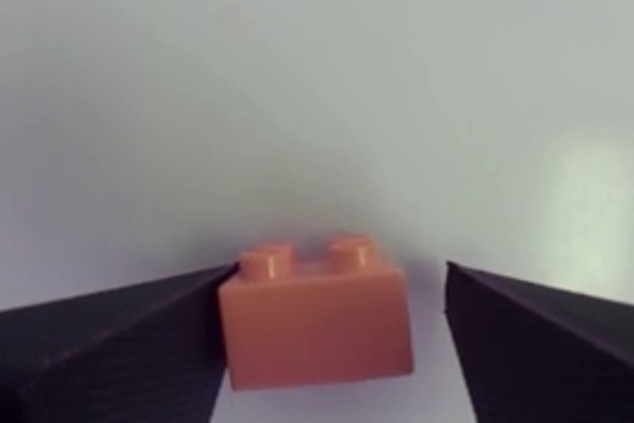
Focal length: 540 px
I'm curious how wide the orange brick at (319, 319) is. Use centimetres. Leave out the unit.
3.6
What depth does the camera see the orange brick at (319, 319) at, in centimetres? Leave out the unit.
9.8
